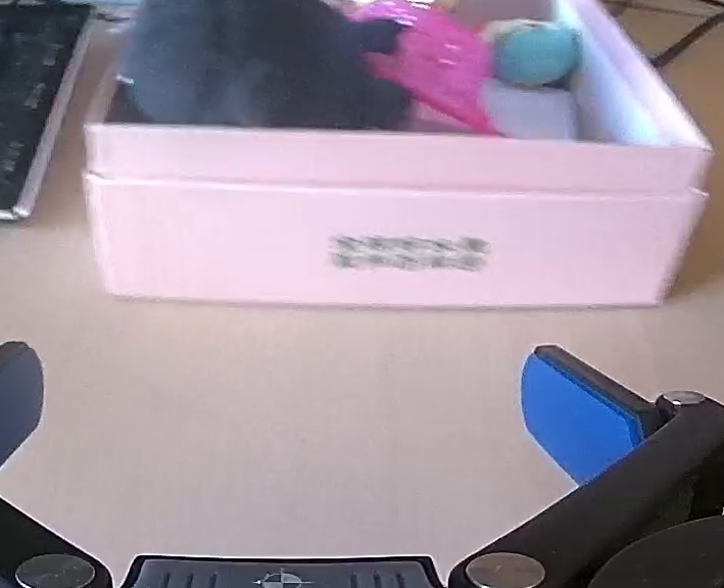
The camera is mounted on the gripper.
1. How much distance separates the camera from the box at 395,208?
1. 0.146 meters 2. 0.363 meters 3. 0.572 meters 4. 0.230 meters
4
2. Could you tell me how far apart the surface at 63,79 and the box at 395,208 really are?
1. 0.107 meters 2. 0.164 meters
2
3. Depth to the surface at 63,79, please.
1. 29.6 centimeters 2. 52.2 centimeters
1
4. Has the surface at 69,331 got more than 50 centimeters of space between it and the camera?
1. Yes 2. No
2
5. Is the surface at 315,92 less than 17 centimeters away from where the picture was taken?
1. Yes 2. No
2
